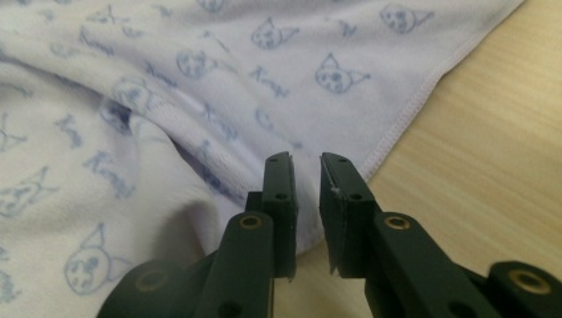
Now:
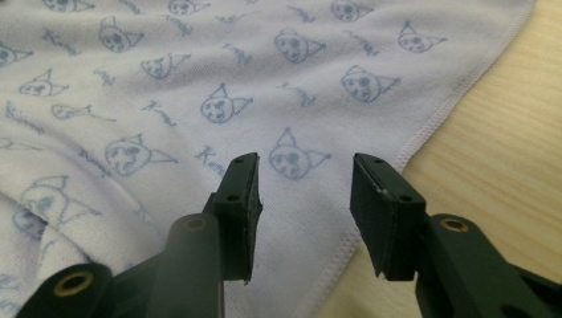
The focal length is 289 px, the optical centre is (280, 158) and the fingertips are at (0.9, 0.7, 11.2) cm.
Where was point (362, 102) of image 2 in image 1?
[398, 33]
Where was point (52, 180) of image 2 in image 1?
[135, 79]
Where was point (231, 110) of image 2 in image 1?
[279, 38]
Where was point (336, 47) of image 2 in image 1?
out of view
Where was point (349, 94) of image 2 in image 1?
[386, 26]
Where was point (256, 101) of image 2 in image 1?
[302, 31]
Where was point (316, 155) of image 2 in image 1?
[356, 75]
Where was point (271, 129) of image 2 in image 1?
[315, 53]
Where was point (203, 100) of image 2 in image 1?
[252, 30]
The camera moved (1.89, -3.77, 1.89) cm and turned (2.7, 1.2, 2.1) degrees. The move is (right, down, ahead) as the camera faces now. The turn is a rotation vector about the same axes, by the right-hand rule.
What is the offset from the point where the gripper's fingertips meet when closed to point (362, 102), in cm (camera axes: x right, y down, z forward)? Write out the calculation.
In image 1: (398, 33)
Lens distortion: small
With the camera's turn undone = (398, 33) rotated by (-2.7, -1.2, -2.1) degrees = (385, 46)
Disparity in y = 46 - 102 = -56 px
Pixels from centre = 46 - 158 = -112 px
Depth = (focal length * move down - pixels from centre * move ahead) / disparity = (289 * (-3.77) - (-112) * 1.89) / (-56) = (-1089.53 - (-211.68)) / (-56) = -877.85 / (-56) = 15.7 cm
Right of the camera = (x - centre x) * depth / focal length = (362 - 280) * 15.7 / 289 = 4.5 cm
Down from the camera = (y - centre y) * depth / focal length = (102 - 158) * 15.7 / 289 = -3.0 cm
Offset = (right, down, depth) - fingertips = (4.5, -3.0, 15.7) - (0.9, 0.7, 11.2) = (3.6, -3.7, 4.5) cm
Is that point where the fingertips would close? no
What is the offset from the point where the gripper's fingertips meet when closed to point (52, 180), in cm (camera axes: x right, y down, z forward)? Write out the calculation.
In image 1: (135, 79)
Lens distortion: small
With the camera's turn undone = (135, 79) rotated by (-2.7, -1.2, -2.1) degrees = (126, 98)
Disparity in y = 98 - 180 = -82 px
Pixels from centre = 98 - 158 = -60 px
Depth = (focal length * move down - pixels from centre * move ahead) / disparity = (289 * (-3.77) - (-60) * 1.89) / (-82) = (-1089.53 - (-113.4)) / (-82) = -976.13 / (-82) = 11.9 cm
Right of the camera = (x - centre x) * depth / focal length = (52 - 280) * 11.9 / 289 = -9.4 cm
Down from the camera = (y - centre y) * depth / focal length = (180 - 158) * 11.9 / 289 = 0.9 cm
Offset = (right, down, depth) - fingertips = (-9.4, 0.9, 11.9) - (0.9, 0.7, 11.2) = (-10.3, 0.2, 0.7) cm
Is that point where the fingertips would close? no
